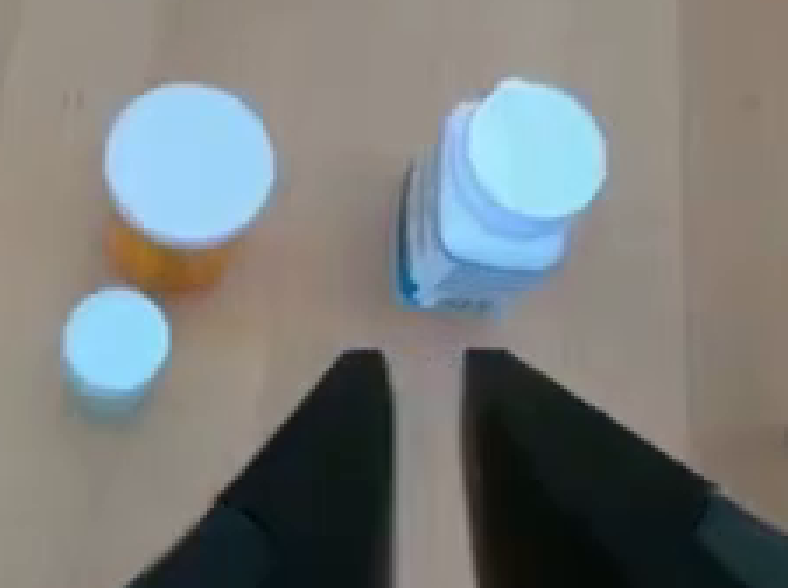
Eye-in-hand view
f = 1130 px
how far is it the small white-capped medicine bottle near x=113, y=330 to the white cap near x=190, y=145 0.053 meters
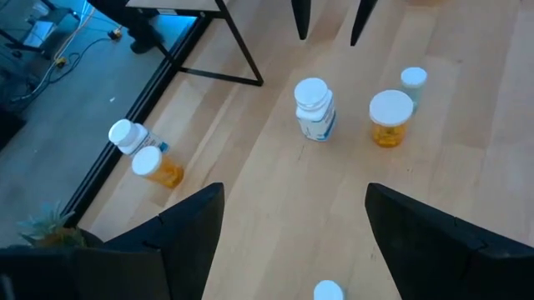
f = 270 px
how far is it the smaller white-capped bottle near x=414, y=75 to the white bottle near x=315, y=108 0.120 meters
